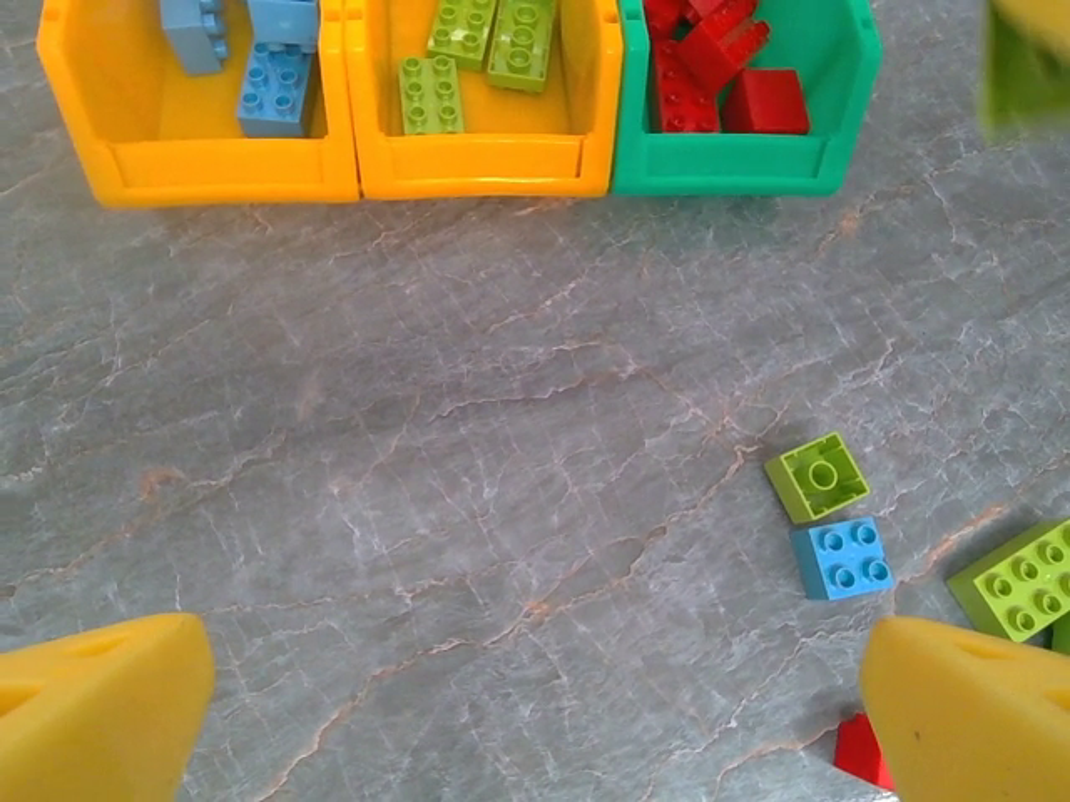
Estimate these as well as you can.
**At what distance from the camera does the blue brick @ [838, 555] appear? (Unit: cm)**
29.2 cm

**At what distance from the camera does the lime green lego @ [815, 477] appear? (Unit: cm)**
30.9 cm

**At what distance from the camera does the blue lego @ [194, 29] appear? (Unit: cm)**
32.9 cm

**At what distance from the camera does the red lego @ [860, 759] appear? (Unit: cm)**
26.7 cm

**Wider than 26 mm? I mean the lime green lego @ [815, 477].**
Yes

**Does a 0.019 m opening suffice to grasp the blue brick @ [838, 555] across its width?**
No

